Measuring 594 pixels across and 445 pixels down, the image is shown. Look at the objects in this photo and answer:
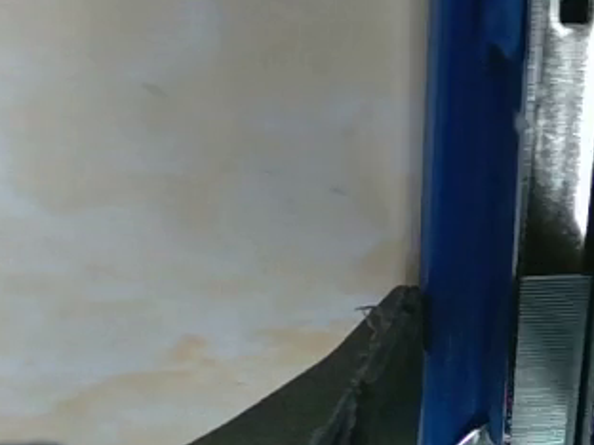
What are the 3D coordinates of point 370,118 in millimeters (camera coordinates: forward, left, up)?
(140, -13, 17)

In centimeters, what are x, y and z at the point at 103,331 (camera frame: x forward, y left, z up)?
(15.6, 3.2, -1.9)

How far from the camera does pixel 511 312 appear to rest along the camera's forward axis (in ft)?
0.423

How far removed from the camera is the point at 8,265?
5.97 inches

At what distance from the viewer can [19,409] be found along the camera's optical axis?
163 mm

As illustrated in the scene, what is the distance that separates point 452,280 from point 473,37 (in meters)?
0.041

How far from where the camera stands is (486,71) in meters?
0.122

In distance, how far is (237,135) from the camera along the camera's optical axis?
0.142 m

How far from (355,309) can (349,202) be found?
0.83 inches

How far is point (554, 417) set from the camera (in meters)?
0.134

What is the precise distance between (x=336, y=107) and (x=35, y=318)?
0.063 metres

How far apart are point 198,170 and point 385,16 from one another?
40 millimetres

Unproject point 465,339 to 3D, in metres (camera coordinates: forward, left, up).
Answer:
(0.138, -0.028, -0.020)

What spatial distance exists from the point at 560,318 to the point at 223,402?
67mm

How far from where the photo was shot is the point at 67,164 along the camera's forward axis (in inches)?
5.68

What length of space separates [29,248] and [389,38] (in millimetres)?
69

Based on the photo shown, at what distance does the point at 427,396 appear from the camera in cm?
14.6

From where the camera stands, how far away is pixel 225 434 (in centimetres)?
8.9
